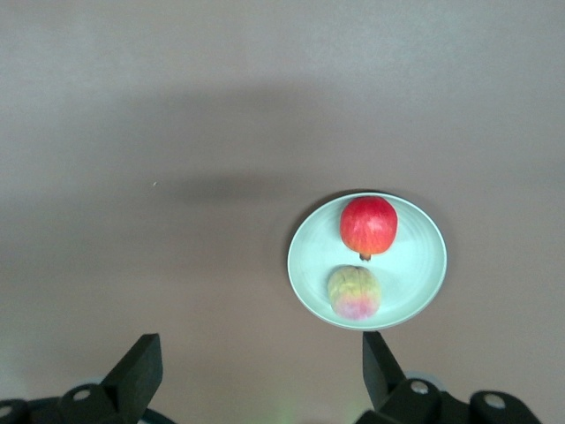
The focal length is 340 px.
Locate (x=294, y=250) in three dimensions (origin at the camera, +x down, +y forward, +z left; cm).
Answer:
(5.5, 51.1, -1.5)

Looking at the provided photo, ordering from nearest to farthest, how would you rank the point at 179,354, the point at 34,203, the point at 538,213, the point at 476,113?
1. the point at 476,113
2. the point at 538,213
3. the point at 34,203
4. the point at 179,354

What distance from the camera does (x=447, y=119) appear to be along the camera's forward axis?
43.1 centimetres

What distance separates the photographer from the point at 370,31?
403 mm

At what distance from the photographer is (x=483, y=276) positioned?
0.509 meters

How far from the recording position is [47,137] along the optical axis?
498mm

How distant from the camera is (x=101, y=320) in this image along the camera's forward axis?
62.7cm

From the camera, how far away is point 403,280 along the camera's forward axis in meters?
0.519

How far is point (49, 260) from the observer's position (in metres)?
0.586

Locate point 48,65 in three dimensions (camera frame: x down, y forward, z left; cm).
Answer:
(-20.0, 45.8, 32.0)

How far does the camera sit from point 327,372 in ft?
2.021

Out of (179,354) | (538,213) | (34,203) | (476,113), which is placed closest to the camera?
(476,113)

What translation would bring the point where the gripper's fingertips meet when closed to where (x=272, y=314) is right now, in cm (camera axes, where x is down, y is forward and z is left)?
(11.3, 41.6, 1.0)

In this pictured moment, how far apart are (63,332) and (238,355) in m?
0.344

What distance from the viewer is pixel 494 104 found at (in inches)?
16.45

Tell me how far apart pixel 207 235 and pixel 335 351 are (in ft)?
0.988

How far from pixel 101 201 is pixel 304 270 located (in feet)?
1.096

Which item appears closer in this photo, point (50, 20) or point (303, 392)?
point (50, 20)

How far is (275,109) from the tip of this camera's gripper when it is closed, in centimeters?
34.7

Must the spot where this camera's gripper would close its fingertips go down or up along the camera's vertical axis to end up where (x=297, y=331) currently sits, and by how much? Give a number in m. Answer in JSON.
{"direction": "down", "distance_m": 0.144}

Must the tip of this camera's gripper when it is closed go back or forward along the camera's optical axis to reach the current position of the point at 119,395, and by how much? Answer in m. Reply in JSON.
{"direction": "back", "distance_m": 0.051}

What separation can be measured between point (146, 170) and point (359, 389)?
0.531m

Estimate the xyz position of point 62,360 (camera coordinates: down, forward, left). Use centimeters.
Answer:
(29.6, 68.0, 44.7)

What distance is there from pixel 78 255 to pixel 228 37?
1.417ft

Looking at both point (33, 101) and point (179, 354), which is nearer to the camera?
point (33, 101)

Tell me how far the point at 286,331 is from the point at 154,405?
351 mm

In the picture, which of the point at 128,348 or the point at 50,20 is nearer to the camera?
the point at 50,20
